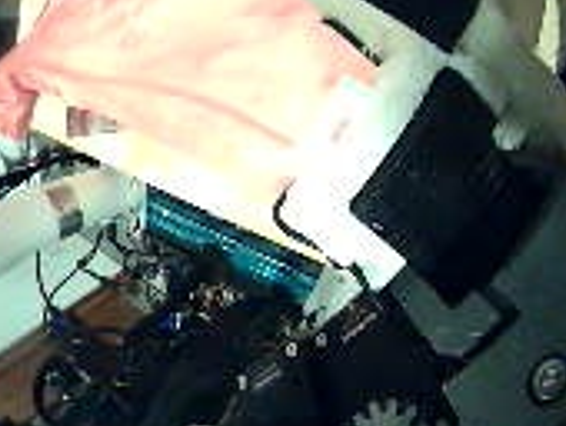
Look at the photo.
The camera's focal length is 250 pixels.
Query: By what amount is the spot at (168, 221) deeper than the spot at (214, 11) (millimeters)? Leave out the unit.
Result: 203
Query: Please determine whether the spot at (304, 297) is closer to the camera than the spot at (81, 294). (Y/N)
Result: Y
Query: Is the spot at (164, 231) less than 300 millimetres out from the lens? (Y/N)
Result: N
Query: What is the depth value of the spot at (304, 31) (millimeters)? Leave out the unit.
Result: 199
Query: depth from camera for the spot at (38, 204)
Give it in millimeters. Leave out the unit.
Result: 237
